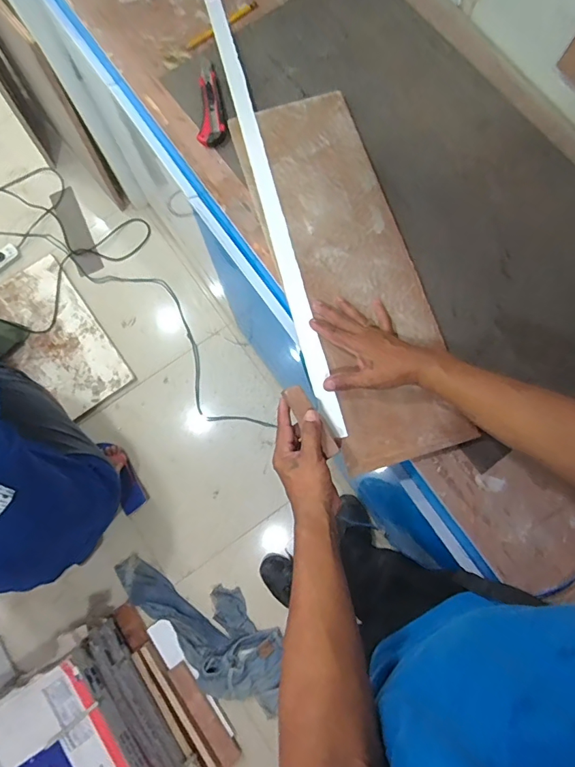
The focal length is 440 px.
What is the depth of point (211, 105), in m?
0.74
